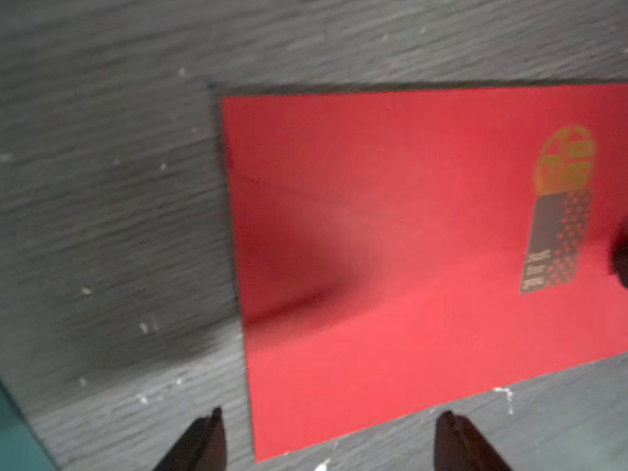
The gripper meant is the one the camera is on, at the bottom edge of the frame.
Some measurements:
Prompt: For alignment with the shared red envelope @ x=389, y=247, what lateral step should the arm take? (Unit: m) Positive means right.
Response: 0.021

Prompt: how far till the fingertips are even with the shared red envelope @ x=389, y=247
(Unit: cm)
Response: 4.1

